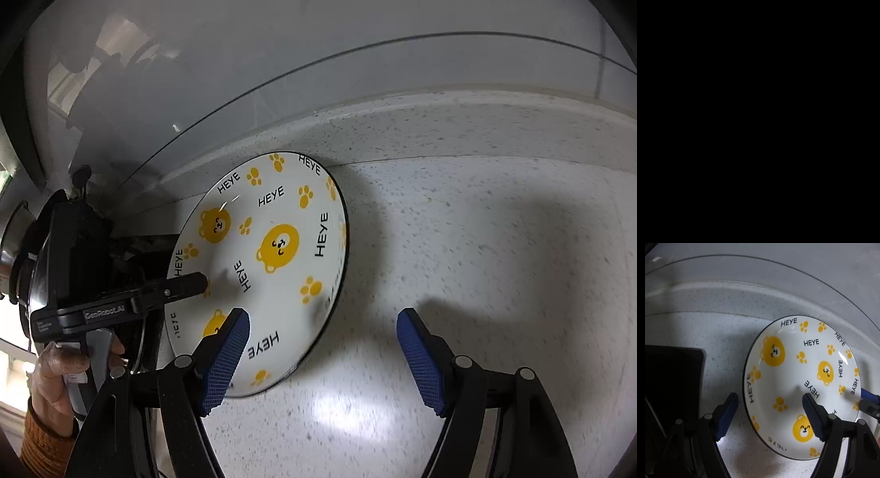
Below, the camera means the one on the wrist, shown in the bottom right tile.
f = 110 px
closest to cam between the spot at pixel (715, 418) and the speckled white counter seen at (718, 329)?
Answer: the spot at pixel (715, 418)
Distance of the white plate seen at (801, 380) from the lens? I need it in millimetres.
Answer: ~139 millimetres
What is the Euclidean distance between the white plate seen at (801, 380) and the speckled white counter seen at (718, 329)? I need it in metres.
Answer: ~0.127 metres
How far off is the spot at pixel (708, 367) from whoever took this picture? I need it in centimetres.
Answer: ~11.5 centimetres
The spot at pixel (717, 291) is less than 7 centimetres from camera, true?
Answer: no
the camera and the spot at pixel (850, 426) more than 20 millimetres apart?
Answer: yes
